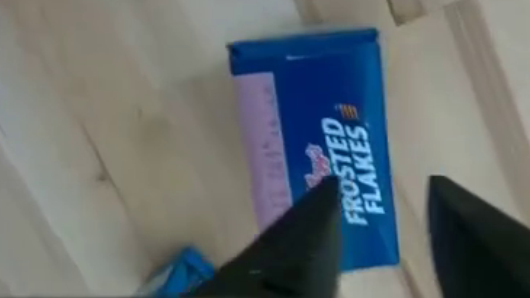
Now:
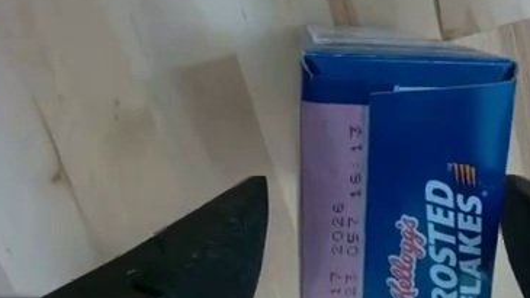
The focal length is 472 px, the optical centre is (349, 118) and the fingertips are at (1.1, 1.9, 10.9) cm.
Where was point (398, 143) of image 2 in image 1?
[299, 95]
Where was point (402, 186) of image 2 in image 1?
[305, 124]
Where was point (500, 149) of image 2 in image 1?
[376, 90]
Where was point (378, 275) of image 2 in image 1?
[300, 190]
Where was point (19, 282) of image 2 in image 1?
[83, 266]
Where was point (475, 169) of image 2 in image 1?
[355, 107]
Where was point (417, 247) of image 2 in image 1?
[324, 167]
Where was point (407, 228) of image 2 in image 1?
[314, 154]
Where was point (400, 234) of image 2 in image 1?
[310, 159]
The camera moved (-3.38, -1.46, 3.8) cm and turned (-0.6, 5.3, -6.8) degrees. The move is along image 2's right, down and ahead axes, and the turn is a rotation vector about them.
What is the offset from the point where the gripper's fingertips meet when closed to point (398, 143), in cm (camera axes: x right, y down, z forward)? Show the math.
Match in image 1: (299, 95)
Lens distortion: small
With the camera's turn undone = (299, 95) rotated by (0.6, -5.3, 6.8) degrees = (258, 81)
Shift in x = 258 − 398 = -140 px
Pixels from centre = 258 − 349 = -91 px
Depth = (focal length × move right − pixels from centre × move ahead) / shift = (472 × (-3.38) − (-91) × 3.8) / (-140) = (-1595.36 − (-345.8)) / (-140) = -1249.56 / (-140) = 8.9 cm
Right of the camera = (x − centre x) × depth / focal length = (398 − 349) × 8.9 / 472 = 0.9 cm
Down from the camera = (y − centre y) × depth / focal length = (143 − 118) × 8.9 / 472 = 0.5 cm
Offset = (right, down, depth) − fingertips = (0.9, 0.5, 8.9) − (1.1, 1.9, 10.9) = (-0.2, -1.4, -2.0) cm
Is that point where the fingertips would close? no
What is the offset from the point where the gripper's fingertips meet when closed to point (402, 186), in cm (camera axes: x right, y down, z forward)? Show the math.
Match in image 1: (305, 124)
Lens distortion: small
With the camera's turn undone = (305, 124) rotated by (0.6, -5.3, 6.8) degrees = (260, 111)
Shift in x = 260 − 402 = -142 px
Pixels from centre = 260 − 349 = -89 px
Depth = (focal length × move right − pixels from centre × move ahead) / shift = (472 × (-3.38) − (-89) × 3.8) / (-142) = (-1595.36 − (-338.2)) / (-142) = -1257.16 / (-142) = 8.9 cm
Right of the camera = (x − centre x) × depth / focal length = (402 − 349) × 8.9 / 472 = 1.0 cm
Down from the camera = (y − centre y) × depth / focal length = (186 − 118) × 8.9 / 472 = 1.3 cm
Offset = (right, down, depth) − fingertips = (1.0, 1.3, 8.9) − (1.1, 1.9, 10.9) = (-0.1, -0.6, -2.0) cm
Is that point where the fingertips would close? maybe
